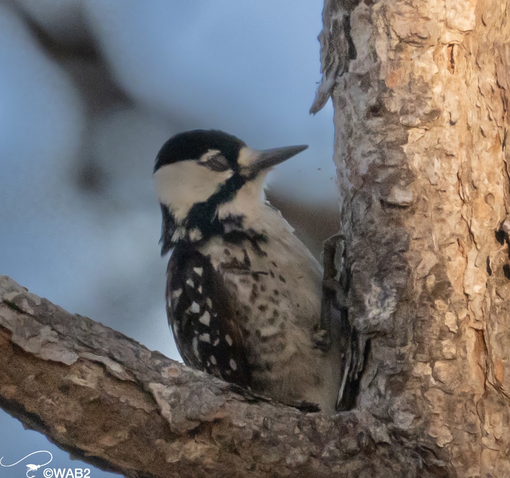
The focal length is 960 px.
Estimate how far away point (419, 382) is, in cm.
25.8
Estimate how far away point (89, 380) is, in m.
0.234
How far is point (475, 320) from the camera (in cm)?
25.9
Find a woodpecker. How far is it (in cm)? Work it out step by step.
Location: (241, 272)
Edges: (186, 132), (292, 403)
Size in the image = √((292 − 186)² + (403 − 132)²) = 291 px
Physical size ≈ 9.8 cm
Depth = focal length × physical size ÷ size in the image = 960 × 9.8 ÷ 291 = 32.3 cm
